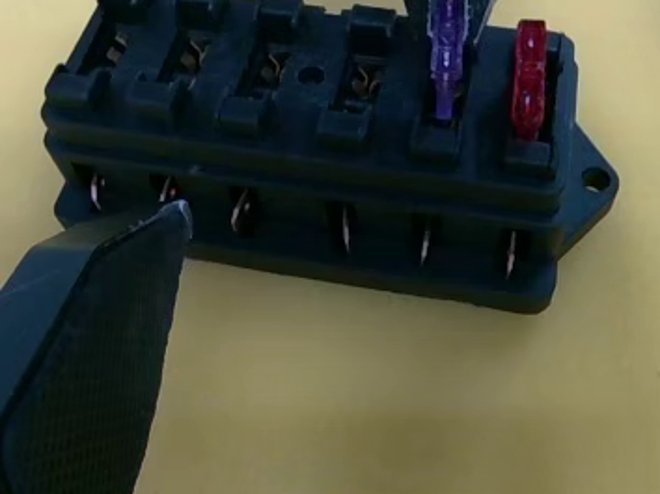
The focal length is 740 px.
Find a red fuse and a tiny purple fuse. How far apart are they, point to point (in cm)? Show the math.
Red fuse: pixel (528, 110), depth ~ 11.5 cm
Tiny purple fuse: pixel (450, 30), depth ~ 11.6 cm
Gap in the image plane ~ 1.7 cm
Depth gap = 11.6 - 11.5 = 0.1 cm
Straight-line distance = sqrt(gap in the image plane**2 + depth gap**2) = sqrt(1.7**2 + 0.1**2) = 1.7 cm
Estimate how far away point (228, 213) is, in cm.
13.3
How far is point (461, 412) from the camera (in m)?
0.122
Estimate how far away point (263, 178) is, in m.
0.124
